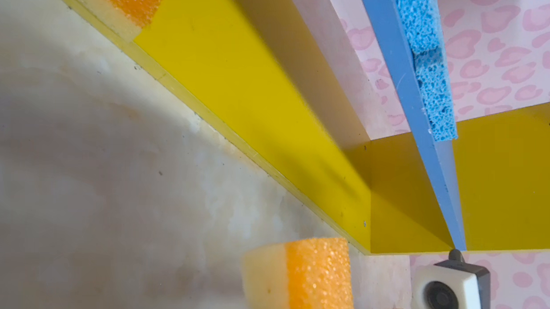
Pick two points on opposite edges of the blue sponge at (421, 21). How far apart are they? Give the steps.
True span ≈ 1.9 cm
Endpoints: (403, 27), (439, 17)
Span in the image = √((439 − 403)² + (27 − 17)²) = 37 px
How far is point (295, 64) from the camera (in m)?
0.333
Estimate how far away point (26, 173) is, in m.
0.127
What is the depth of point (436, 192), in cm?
27.4
